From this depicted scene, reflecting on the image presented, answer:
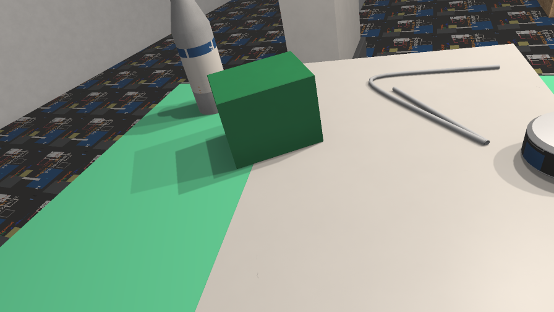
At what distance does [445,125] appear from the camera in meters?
0.455

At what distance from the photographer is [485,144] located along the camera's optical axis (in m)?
0.415

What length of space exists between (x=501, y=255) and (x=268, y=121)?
274 millimetres

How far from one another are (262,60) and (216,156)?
0.480 feet

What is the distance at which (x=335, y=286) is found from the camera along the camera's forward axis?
0.309 meters

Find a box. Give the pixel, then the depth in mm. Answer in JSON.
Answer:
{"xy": [267, 108], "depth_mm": 432}

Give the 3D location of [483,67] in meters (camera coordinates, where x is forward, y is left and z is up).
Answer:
(0.549, -0.315, 0.134)

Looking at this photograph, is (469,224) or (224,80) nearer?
(469,224)

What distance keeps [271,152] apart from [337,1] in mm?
1085

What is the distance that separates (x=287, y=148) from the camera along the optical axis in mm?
471

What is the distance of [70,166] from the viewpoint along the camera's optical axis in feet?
6.273

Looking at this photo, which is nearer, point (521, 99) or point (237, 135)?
point (237, 135)

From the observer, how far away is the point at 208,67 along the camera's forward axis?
22.00 inches

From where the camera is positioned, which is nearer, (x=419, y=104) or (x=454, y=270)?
(x=454, y=270)

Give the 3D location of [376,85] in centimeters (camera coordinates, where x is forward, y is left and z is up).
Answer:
(56.3, -15.5, 11.0)

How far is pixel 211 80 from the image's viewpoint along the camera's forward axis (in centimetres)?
47.0

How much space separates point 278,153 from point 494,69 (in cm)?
36.1

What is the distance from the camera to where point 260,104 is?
1.399 ft
